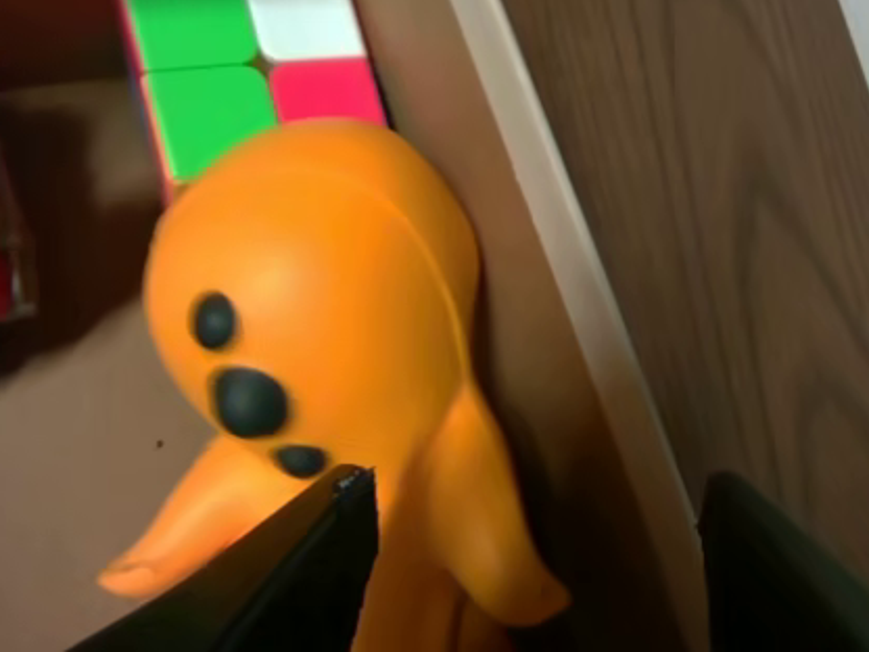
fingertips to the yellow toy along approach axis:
0.034 meters.
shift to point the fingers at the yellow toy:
0.039 meters to the left, 0.018 meters up.
